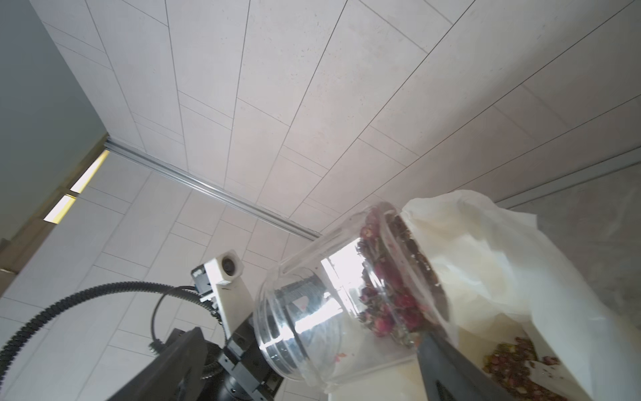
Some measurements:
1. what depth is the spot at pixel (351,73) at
The depth is 35.6 cm.
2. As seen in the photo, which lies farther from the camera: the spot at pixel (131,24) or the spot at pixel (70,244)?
The farther one is the spot at pixel (70,244).
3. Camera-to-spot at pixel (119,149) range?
The camera is 68.6 cm from the spot at pixel (119,149).
